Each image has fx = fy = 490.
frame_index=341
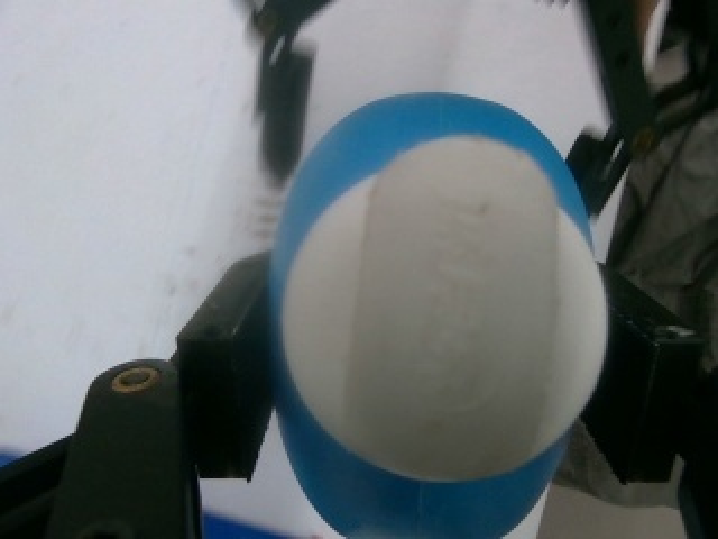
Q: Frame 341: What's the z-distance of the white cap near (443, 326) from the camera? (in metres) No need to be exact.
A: Around 0.07 metres.
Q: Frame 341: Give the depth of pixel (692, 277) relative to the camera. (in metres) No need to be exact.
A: Its depth is about 0.45 metres.
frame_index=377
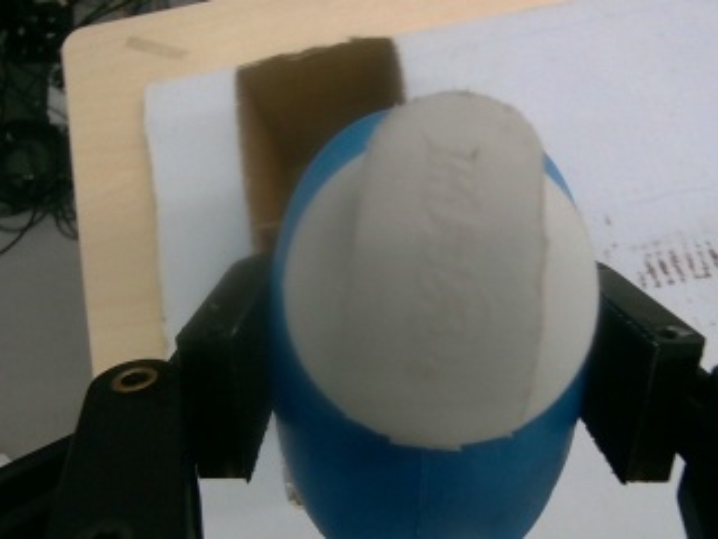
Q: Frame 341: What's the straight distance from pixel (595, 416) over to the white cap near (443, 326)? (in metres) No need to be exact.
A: Approximately 0.04 metres.
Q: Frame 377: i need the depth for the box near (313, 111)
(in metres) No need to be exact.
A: It's roughly 0.36 metres from the lens.
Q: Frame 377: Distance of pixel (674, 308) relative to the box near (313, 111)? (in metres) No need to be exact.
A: Somewhere around 0.34 metres.
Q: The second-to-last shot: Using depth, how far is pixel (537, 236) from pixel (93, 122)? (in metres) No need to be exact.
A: They're about 0.38 metres apart.
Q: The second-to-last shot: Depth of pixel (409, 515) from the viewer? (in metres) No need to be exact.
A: The camera is 0.08 metres from pixel (409, 515).
